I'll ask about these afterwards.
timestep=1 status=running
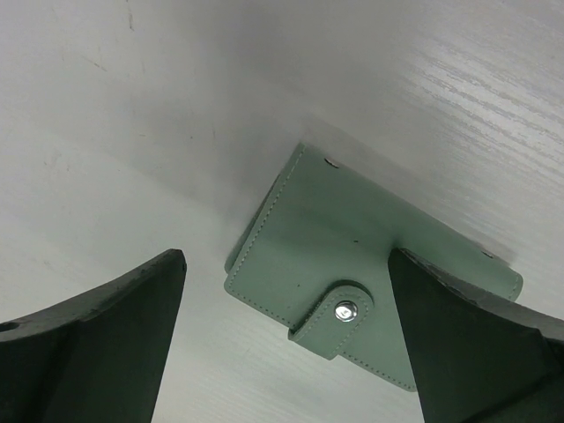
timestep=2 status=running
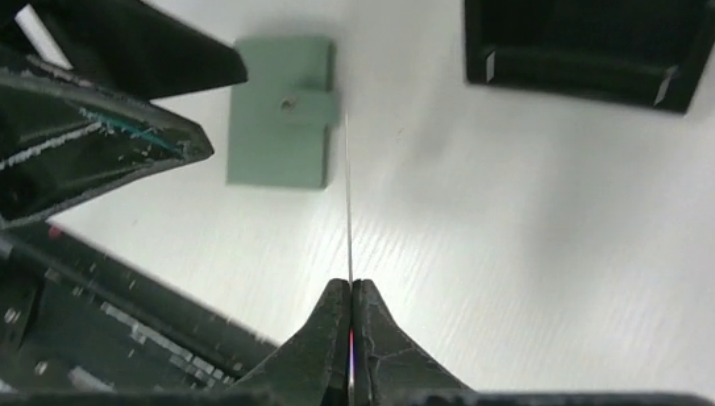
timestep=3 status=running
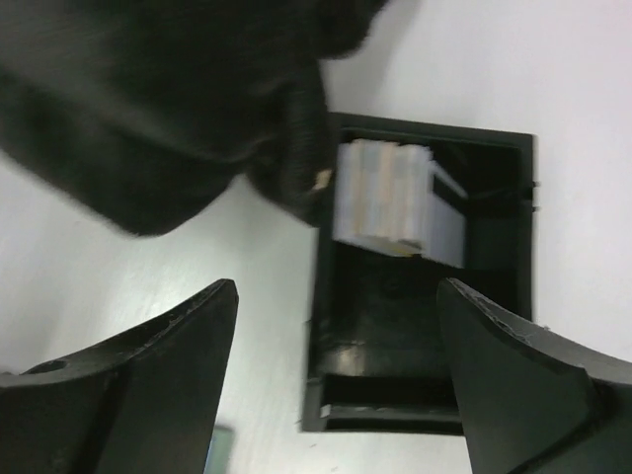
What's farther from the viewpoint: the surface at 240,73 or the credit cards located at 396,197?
the credit cards located at 396,197
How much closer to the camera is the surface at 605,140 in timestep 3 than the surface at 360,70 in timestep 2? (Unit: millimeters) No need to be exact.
73mm
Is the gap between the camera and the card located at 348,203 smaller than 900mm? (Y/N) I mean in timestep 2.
Y
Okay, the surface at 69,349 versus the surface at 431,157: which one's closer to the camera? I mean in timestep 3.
the surface at 431,157
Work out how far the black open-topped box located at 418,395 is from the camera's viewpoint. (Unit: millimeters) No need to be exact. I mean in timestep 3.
259mm
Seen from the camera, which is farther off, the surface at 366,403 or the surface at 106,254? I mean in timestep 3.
the surface at 106,254
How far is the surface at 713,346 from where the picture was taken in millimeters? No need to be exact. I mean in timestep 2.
309mm
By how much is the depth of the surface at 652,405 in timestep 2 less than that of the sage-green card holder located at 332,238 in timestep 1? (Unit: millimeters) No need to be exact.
128mm
